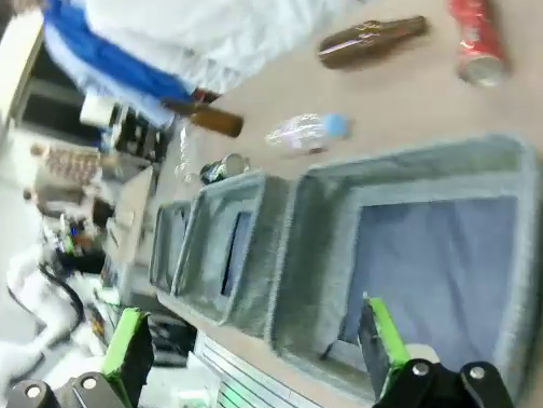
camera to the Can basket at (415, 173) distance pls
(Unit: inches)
14.9
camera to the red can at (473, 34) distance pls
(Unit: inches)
13.0
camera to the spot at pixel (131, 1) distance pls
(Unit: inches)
35.6
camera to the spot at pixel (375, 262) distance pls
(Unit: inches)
16.9
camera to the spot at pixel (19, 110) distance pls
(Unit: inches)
193.6
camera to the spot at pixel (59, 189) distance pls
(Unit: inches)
200.8
